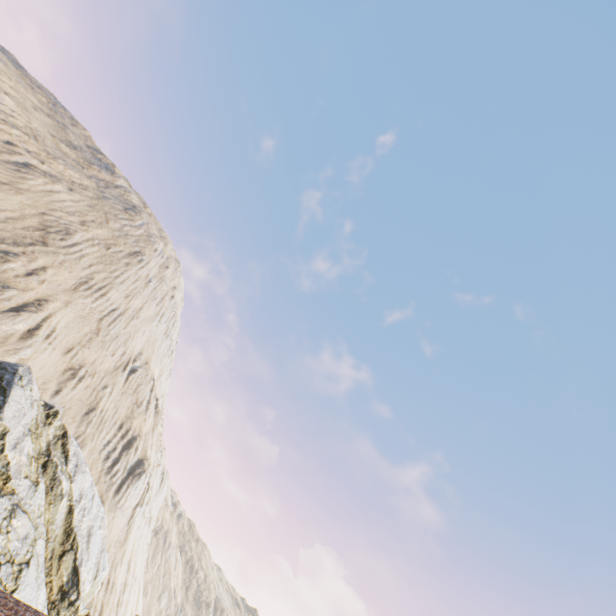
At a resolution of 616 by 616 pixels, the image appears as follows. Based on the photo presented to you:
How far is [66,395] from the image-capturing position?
33500 millimetres

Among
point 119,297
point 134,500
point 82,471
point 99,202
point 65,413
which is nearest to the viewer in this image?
point 82,471

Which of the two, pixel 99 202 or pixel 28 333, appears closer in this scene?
pixel 28 333

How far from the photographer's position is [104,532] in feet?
56.2

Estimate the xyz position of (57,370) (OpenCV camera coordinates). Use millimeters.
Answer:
(-27017, 6689, 33188)

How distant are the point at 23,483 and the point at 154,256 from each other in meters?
60.2

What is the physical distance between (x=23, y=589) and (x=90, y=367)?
32.8 meters

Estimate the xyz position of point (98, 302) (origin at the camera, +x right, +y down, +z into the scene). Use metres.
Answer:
(-29.55, -0.75, 43.47)

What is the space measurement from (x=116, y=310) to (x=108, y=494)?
25.2 m

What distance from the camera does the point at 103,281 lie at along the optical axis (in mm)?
45719

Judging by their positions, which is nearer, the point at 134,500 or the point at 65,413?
the point at 65,413

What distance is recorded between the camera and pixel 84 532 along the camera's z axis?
50.5ft

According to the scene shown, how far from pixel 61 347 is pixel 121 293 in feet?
56.7

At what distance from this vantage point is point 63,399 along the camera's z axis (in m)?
32.8

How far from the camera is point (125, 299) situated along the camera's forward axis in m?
50.9

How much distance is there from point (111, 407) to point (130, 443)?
218 inches

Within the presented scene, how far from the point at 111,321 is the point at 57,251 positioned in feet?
39.7

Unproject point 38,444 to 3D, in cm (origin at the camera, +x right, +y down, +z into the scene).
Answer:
(-1286, 649, 1467)

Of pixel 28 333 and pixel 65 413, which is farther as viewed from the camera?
pixel 65 413

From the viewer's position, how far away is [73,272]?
39.8 metres

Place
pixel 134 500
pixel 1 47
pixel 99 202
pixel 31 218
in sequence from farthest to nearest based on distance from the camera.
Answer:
pixel 1 47 > pixel 99 202 > pixel 134 500 > pixel 31 218

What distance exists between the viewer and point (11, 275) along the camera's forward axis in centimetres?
2988

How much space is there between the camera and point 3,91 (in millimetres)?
41844
